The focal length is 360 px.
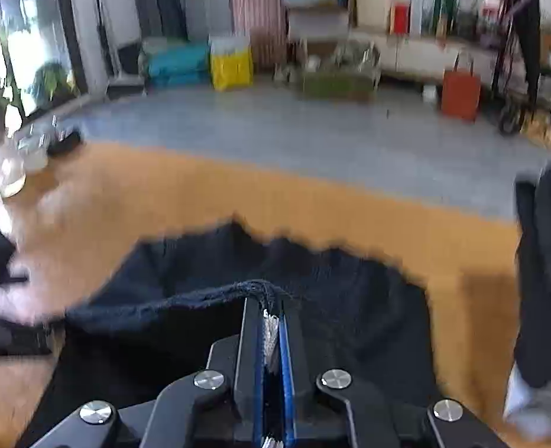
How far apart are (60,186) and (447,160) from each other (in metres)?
1.43

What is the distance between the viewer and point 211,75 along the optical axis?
7.819 ft

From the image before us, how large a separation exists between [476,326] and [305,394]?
0.31 metres

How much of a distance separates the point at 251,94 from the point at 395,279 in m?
2.00

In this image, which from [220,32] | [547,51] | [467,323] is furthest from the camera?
[220,32]

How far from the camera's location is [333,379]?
81 millimetres

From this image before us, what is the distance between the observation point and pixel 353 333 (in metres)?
0.30

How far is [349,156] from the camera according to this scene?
1.46 metres

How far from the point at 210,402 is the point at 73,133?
77.9 cm

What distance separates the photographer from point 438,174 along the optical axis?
1341 millimetres

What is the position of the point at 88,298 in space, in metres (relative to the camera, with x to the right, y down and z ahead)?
(-0.202, 0.082, 0.354)

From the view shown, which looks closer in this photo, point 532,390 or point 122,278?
point 532,390

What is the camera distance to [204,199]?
1.602 feet

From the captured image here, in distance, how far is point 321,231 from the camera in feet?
1.43

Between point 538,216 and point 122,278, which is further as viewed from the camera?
point 122,278

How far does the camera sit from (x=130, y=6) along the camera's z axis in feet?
7.68

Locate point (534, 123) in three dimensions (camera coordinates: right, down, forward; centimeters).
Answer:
(143.8, -53.9, 158.6)

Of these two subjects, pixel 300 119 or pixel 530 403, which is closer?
pixel 530 403

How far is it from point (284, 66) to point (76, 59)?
1531mm

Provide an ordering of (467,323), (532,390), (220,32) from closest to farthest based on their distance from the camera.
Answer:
(532,390) < (467,323) < (220,32)

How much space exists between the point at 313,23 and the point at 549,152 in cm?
154.0

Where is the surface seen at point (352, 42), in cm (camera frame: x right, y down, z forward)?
(43.6, -100.9, 182.2)

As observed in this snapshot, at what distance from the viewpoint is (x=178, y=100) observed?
2.15 metres
